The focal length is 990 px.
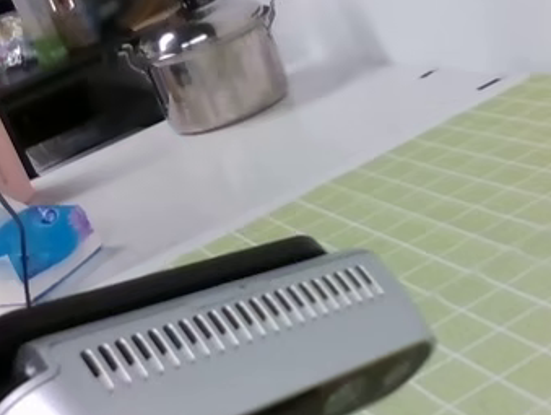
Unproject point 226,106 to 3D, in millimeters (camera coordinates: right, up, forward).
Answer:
(-76, 156, 1575)

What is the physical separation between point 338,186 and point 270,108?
0.529 meters

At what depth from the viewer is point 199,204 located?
4.087 feet

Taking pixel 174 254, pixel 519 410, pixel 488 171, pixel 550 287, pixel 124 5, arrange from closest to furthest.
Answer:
pixel 519 410 → pixel 550 287 → pixel 488 171 → pixel 174 254 → pixel 124 5

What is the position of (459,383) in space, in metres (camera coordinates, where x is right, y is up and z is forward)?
(0.124, -0.118, 0.657)

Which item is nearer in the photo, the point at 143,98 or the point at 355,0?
the point at 355,0

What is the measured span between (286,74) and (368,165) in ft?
1.822

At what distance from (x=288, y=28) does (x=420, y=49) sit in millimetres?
458

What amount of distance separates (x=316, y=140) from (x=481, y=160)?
0.360 m

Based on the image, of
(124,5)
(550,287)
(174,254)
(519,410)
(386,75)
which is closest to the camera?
(519,410)

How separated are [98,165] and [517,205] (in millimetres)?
868

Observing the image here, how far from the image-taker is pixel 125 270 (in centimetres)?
109.9

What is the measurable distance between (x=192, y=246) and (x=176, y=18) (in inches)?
25.00

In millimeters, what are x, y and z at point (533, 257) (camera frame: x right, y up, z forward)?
(208, -40, 792)

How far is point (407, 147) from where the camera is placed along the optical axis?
45.06 inches

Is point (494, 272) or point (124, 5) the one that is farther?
point (124, 5)

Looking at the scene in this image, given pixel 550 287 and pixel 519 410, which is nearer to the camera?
pixel 519 410

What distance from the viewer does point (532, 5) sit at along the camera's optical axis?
3.984 ft

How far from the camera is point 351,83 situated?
1559mm

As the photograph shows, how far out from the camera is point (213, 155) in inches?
57.15

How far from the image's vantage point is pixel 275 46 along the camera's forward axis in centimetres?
162.9

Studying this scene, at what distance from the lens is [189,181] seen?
1.357 m

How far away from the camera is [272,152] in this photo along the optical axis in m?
1.369
